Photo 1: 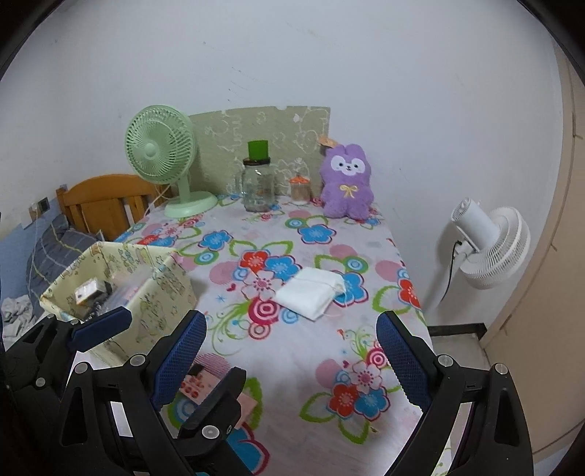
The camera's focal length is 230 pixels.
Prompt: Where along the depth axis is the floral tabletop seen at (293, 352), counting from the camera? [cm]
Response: 25.3

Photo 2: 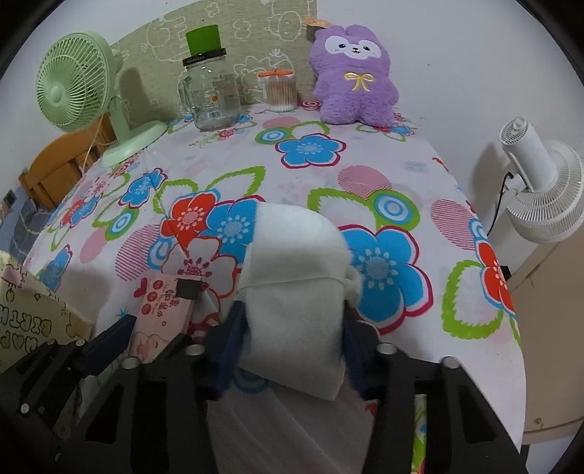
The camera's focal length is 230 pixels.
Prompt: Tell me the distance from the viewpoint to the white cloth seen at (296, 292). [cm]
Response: 10.5

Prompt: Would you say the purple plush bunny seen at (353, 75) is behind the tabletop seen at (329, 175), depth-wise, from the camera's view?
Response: yes

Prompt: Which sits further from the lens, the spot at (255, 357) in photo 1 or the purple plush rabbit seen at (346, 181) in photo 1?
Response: purple plush rabbit seen at (346, 181) in photo 1

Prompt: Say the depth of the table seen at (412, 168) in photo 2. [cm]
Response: 21.6

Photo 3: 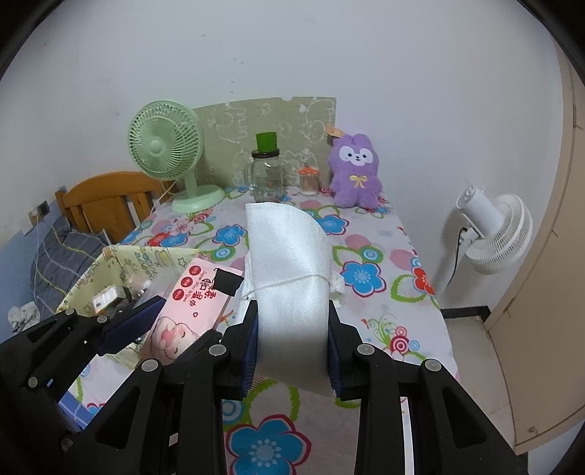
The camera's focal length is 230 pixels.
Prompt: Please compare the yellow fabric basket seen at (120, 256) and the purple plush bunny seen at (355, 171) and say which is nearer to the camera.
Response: yellow fabric basket

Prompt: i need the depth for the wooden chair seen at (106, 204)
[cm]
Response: 76.6

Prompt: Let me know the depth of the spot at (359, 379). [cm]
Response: 6.7

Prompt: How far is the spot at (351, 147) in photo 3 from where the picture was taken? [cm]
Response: 54.3

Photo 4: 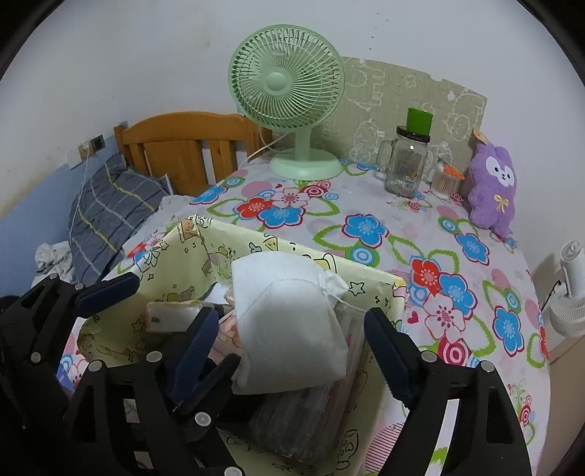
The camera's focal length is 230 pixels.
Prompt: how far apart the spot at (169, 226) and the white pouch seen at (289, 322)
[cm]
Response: 32.7

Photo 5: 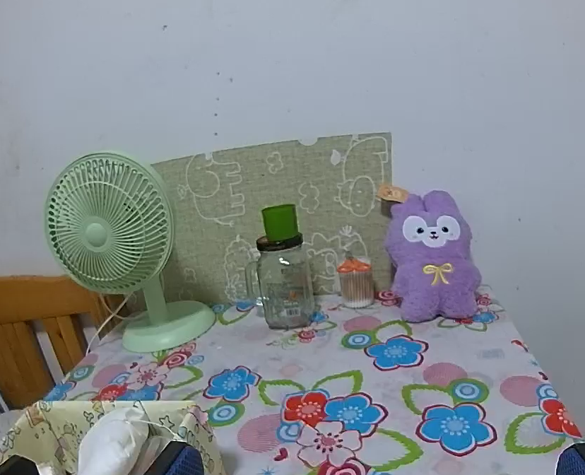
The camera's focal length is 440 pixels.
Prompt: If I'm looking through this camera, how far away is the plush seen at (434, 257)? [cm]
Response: 62.8

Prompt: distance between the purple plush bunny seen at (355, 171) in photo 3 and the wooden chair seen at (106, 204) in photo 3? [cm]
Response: 104.0

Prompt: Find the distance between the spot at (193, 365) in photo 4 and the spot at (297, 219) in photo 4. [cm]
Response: 30.3

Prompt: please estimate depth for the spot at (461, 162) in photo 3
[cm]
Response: 55.2

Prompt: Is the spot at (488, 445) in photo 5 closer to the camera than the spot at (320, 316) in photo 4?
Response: no

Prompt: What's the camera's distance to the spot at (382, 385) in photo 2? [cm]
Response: 6.1

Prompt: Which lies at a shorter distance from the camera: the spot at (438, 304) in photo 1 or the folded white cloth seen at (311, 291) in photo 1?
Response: folded white cloth seen at (311, 291) in photo 1

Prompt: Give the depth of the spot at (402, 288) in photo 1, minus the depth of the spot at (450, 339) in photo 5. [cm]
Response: -21.5

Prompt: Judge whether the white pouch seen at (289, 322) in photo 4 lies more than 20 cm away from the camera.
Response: no

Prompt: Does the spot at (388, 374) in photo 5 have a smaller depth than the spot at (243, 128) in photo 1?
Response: yes

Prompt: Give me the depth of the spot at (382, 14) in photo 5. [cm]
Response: 66.9

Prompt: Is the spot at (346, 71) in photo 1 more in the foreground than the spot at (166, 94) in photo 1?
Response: yes

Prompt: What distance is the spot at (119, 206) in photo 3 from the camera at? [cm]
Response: 77.1

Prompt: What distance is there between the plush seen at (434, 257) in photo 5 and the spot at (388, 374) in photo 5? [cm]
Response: 21.4

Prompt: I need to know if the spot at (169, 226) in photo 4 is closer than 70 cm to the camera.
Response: yes

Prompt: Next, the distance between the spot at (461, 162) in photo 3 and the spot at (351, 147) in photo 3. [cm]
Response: 41.2

